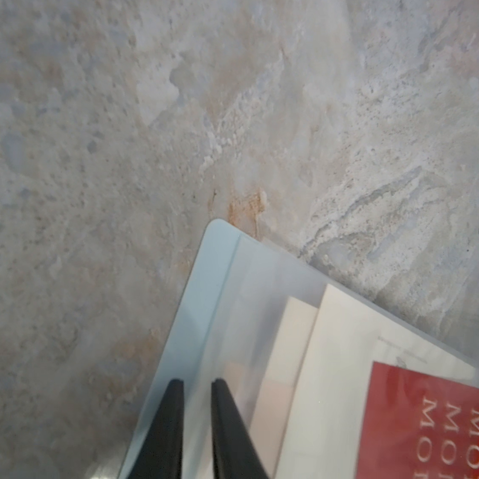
Along the hand's up/down axis, how far is the red card at (435,424) from the gripper's pointing line? [centimetres] 6.9 down
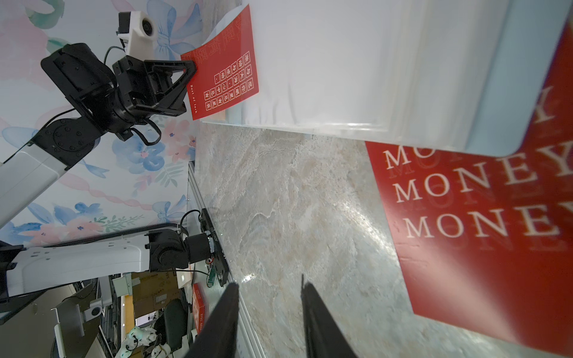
Along the hand's up/down axis, how far is the red MONEY card at (223,82) from the gripper's pointing line? [centimetres] 7.5 up
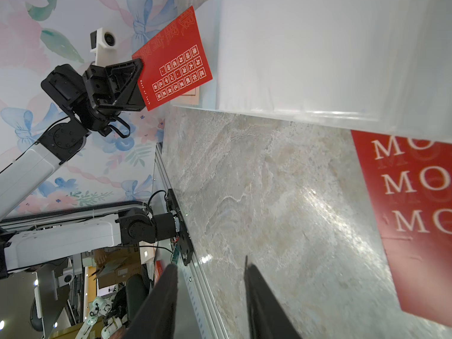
Along the hand's up/down axis, how far is the red MONEY card at (176,70) from the gripper's pointing line? [centimetres] 6.7 up
